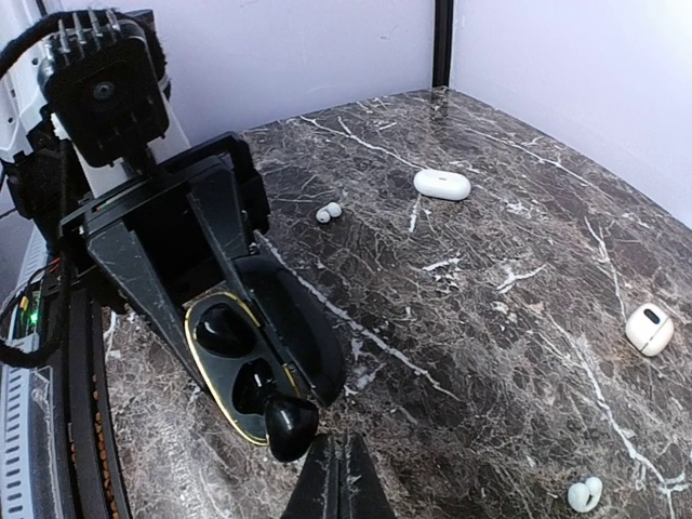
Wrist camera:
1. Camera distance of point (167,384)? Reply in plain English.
In this image, the depth of point (167,384) is roughly 26.0 centimetres.
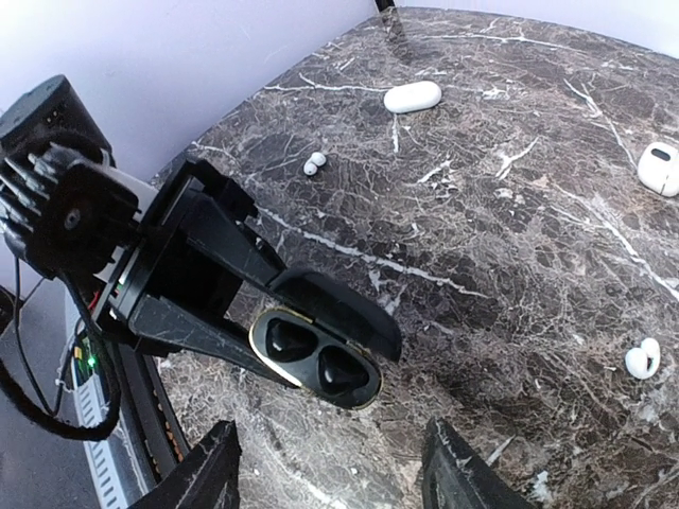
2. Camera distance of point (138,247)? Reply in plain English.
In this image, the depth of point (138,247) is roughly 15.4 centimetres.
